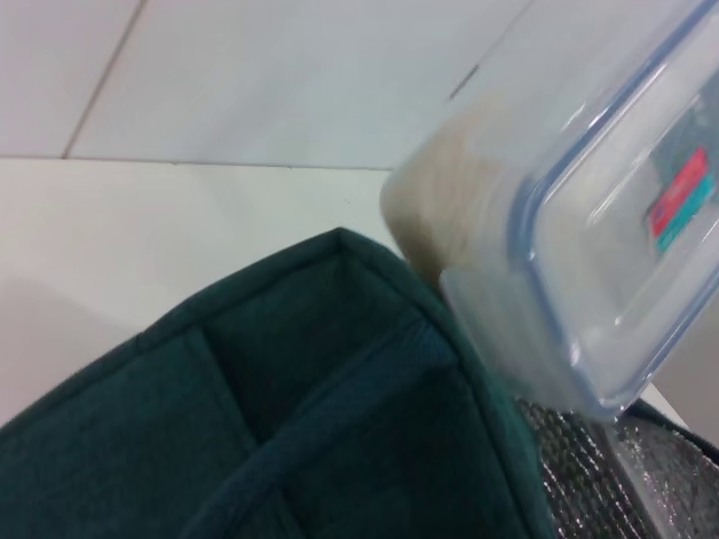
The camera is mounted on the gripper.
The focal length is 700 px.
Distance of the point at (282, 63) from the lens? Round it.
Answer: 51cm
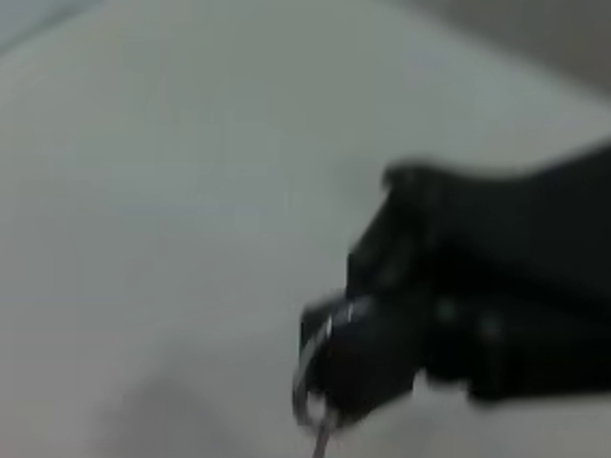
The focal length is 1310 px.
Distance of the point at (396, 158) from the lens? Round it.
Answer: 74cm
